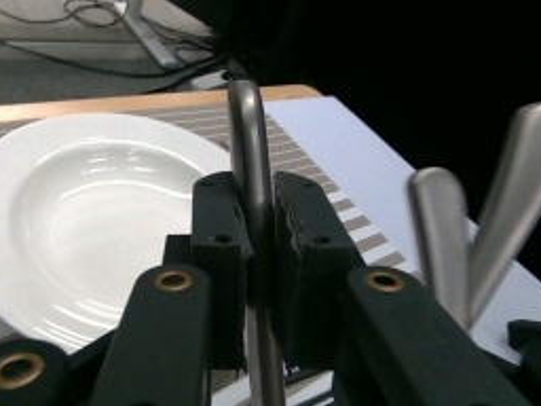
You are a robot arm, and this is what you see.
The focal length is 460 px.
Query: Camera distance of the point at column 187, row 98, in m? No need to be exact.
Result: 0.50
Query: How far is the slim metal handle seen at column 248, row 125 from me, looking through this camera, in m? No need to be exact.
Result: 0.10
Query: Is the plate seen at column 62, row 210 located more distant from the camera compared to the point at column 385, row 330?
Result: yes
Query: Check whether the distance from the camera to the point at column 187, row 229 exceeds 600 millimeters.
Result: no
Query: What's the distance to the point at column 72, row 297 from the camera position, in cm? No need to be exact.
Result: 25
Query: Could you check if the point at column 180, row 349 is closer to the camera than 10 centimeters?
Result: yes
